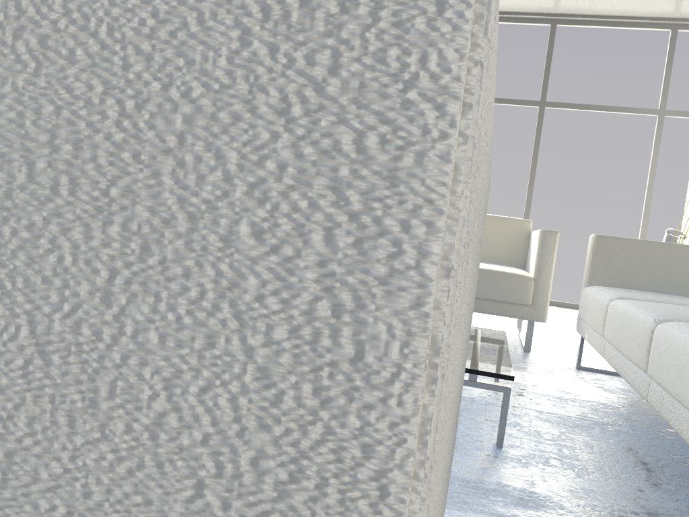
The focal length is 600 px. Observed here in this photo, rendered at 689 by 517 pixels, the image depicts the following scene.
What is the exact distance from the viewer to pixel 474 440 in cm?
151

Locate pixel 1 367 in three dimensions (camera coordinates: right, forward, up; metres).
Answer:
(-0.11, 0.19, -0.03)

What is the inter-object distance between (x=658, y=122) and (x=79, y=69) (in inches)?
222

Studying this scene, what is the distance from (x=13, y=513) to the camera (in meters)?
0.19

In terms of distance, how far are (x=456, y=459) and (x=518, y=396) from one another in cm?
72

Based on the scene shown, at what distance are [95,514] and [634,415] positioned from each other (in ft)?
6.84

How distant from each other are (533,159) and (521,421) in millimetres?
3924

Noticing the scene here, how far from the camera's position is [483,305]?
289cm

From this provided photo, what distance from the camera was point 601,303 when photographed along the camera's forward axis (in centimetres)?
212

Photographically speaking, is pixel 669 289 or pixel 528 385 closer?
pixel 528 385

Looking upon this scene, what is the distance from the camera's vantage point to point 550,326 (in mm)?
3874

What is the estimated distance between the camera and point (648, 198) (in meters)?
5.03

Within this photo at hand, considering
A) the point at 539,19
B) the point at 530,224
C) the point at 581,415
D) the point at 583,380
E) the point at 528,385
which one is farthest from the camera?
the point at 539,19

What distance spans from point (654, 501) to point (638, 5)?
461 cm

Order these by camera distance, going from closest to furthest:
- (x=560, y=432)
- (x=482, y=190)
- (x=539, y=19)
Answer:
1. (x=482, y=190)
2. (x=560, y=432)
3. (x=539, y=19)

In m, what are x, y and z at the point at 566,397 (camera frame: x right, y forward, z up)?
(0.77, 2.07, -0.48)

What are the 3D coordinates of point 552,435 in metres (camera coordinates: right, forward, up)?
(0.57, 1.63, -0.48)

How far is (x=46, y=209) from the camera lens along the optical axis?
0.18 metres

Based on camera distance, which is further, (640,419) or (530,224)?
(530,224)

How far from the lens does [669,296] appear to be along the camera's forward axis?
2.22 m

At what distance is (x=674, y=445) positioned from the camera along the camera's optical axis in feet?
5.51

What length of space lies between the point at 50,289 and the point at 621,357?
1.87m

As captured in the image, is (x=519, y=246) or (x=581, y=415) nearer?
(x=581, y=415)
